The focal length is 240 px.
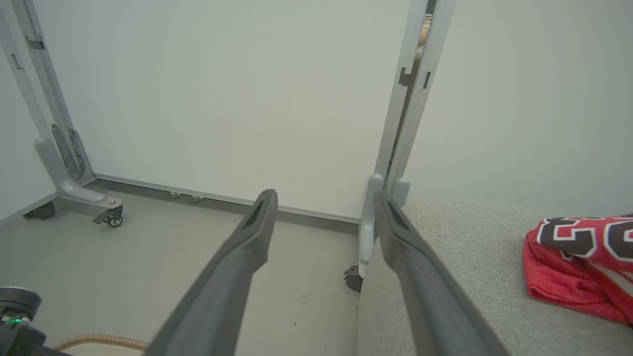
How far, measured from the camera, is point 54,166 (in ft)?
2.223

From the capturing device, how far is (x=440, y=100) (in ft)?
1.782

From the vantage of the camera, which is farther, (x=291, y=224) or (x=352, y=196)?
(x=291, y=224)

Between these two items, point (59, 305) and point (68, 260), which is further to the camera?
point (68, 260)

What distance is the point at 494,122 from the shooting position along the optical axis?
0.542m

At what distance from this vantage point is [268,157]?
27.10 inches

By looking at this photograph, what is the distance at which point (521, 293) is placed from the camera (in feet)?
0.698

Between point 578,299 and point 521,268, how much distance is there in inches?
1.96

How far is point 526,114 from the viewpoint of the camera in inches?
20.54

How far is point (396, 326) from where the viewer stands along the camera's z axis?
24.7cm

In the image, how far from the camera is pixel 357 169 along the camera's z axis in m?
0.660

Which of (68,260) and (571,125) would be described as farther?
(68,260)

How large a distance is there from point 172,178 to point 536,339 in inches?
34.85

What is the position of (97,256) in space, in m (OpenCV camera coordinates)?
(-0.579, 0.209, 0.627)

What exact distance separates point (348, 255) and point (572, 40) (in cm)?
69.2

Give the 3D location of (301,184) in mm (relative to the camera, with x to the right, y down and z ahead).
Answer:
(-39, 20, 711)

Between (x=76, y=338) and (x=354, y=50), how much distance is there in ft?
2.264

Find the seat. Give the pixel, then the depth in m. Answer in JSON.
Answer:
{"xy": [470, 237], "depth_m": 0.285}
